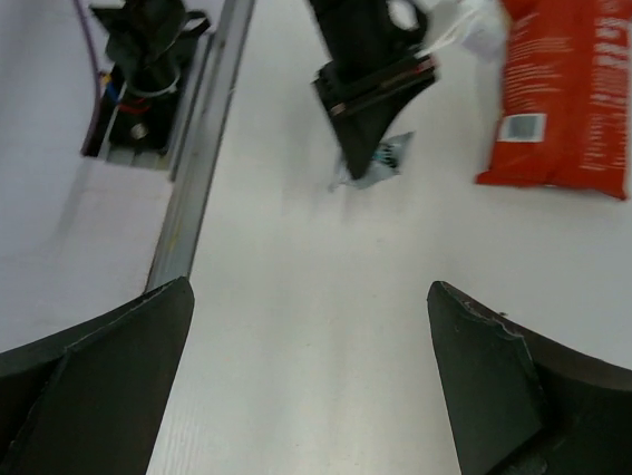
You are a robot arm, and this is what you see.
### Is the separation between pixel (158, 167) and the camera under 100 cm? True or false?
True

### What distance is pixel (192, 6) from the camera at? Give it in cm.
65.8 cm

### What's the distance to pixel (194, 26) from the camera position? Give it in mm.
623 mm

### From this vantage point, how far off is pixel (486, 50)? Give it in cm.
38.1 cm

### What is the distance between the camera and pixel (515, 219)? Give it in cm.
54.2 cm

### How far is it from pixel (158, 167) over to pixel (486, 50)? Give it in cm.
38.4 cm

